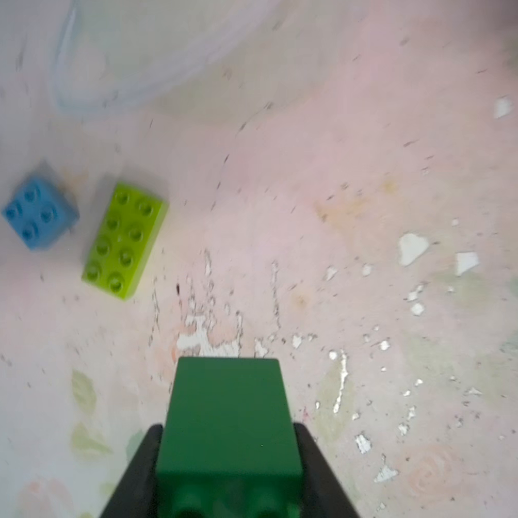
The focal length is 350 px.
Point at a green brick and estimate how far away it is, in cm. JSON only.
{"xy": [229, 470], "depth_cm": 7.1}
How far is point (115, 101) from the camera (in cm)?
22.8
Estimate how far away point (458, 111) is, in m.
0.216
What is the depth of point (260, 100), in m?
0.223
